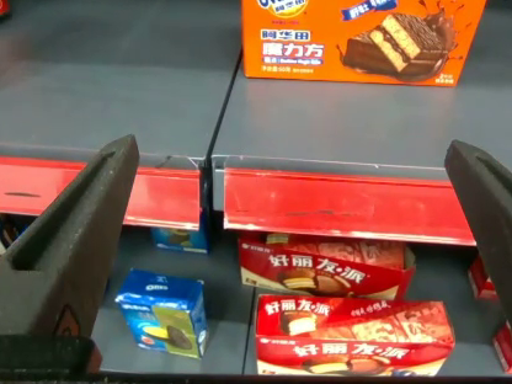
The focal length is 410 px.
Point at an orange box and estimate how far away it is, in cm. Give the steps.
Pixel: (368, 15)
Edges: (241, 14), (483, 14)
Span in pixels = 483 - 241 = 242 px
Physical span ≈ 16.7 cm
Depth = focal length × physical span / span in pixels = 410 × 16.7 / 242 = 28.3 cm
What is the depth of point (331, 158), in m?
0.25
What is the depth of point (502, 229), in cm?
9.2
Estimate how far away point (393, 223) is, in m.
0.25
